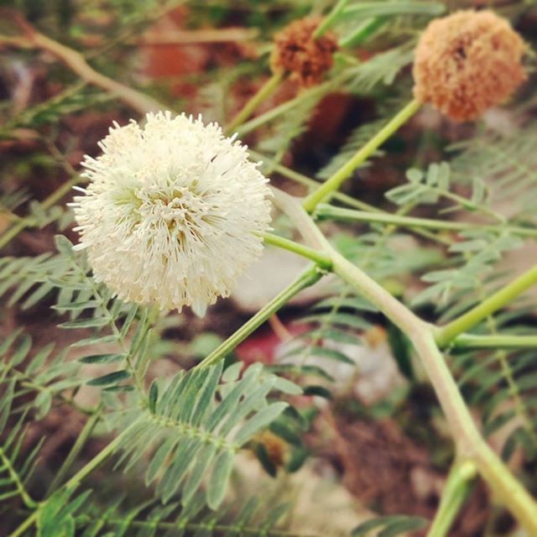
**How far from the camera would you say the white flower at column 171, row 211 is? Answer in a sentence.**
Relative to the camera, the white flower at column 171, row 211 sits at a depth of 10 centimeters.

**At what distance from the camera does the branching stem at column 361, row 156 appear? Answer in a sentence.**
The distance between the lens and the branching stem at column 361, row 156 is 13 centimeters.

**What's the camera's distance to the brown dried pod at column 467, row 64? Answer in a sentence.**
From the look of it, the brown dried pod at column 467, row 64 is 13 centimeters from the camera.

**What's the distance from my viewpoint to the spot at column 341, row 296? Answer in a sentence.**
The spot at column 341, row 296 appears at a camera distance of 13 centimeters.

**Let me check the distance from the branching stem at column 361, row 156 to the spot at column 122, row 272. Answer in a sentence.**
The vector from the branching stem at column 361, row 156 to the spot at column 122, row 272 has a length of 4 centimeters.

